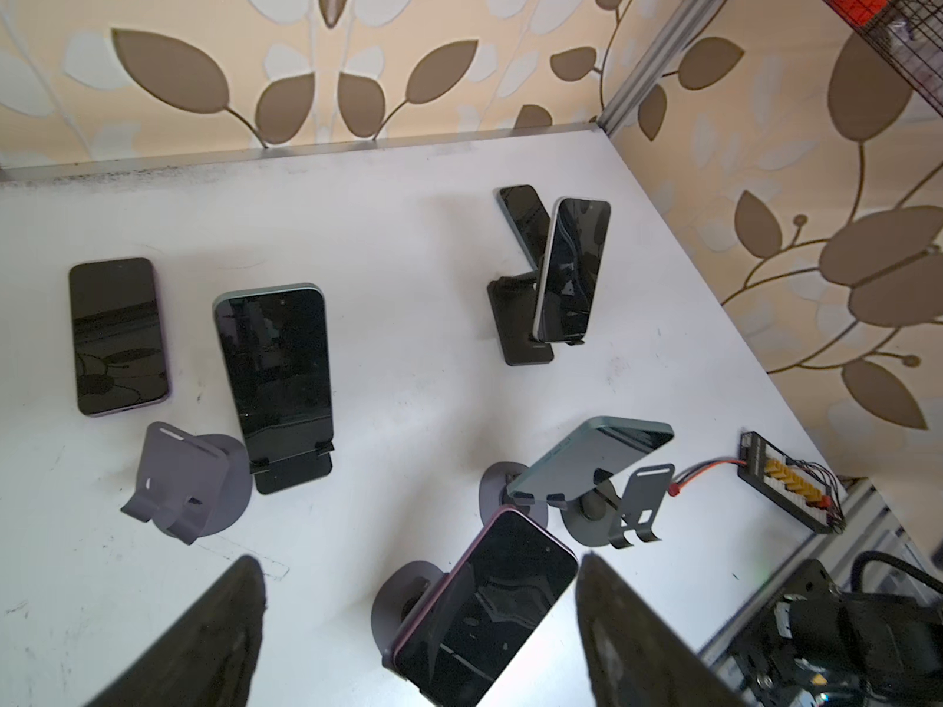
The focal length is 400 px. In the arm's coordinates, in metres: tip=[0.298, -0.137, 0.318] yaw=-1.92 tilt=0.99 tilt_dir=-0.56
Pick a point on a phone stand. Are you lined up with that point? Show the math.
Phone stand: at (194, 472)
Going straight down, the gripper lands at: (321, 576)
Gap right in the picture: about -0.101 m
Gap up in the picture: about 0.060 m
Picture right, in the arm's axes = (cos(yaw), sin(yaw)) = (cos(-1.92), sin(-1.92)) = (-0.342, -0.940)
Picture up, in the arm's axes = (-sin(yaw), cos(yaw)) = (0.940, -0.342)
Move = gap right * picture right + gap up * picture up = -0.101 * (-0.342, -0.940) + 0.060 * (0.940, -0.342) = (0.091, 0.074) m
Target = tip + move = (0.298, -0.137) + (0.091, 0.074) = (0.389, -0.063) m
Length of the move = sqrt(0.091^2 + 0.074^2) = 0.117 m
Lined up (within 0.02 m)? 0.117 >= 0.02, so no
